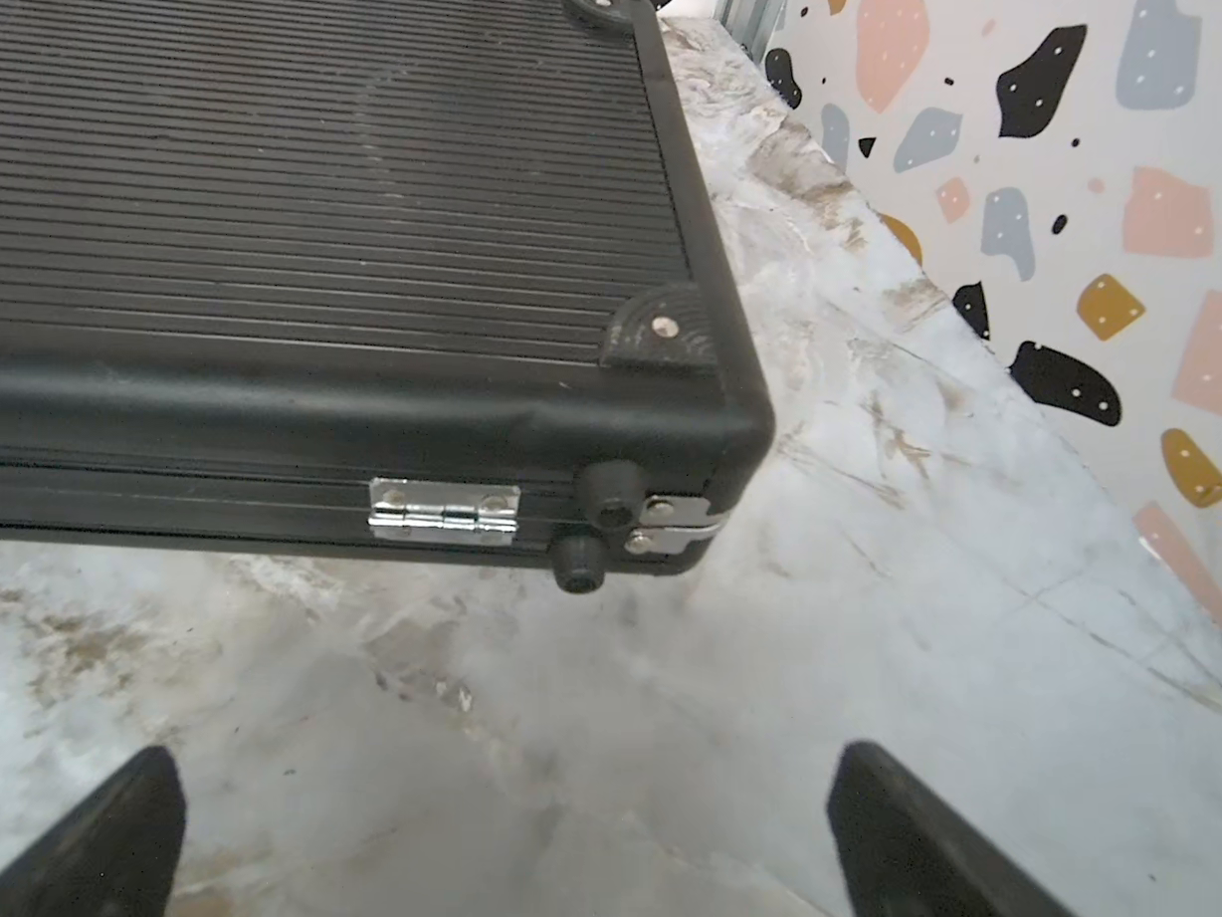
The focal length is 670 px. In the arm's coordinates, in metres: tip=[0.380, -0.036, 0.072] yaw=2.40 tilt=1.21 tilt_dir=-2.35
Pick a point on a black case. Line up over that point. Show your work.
Black case: pixel (64, 234)
Spot straight below the gripper: (491, 867)
Error right in the image ≈ -0.101 m
Error up in the image ≈ 0.099 m
Image right, in the arm's axes = (cos(yaw), sin(yaw)) = (cos(2.40), sin(2.40)) = (-0.737, 0.675)
Image up, in the arm's axes = (-sin(yaw), cos(yaw)) = (-0.675, -0.737)
Move = error right × image right + error up × image up = -0.101 × (-0.737, 0.675) + 0.099 × (-0.675, -0.737) = (0.008, -0.141) m
Target = tip + move = (0.380, -0.036) + (0.008, -0.141) = (0.388, -0.177) m
Length of the move = √(0.008² + (-0.141)²) = 0.141 m
Lined up before moving (within 0.02 m)? 0.141 ≥ 0.02, so no
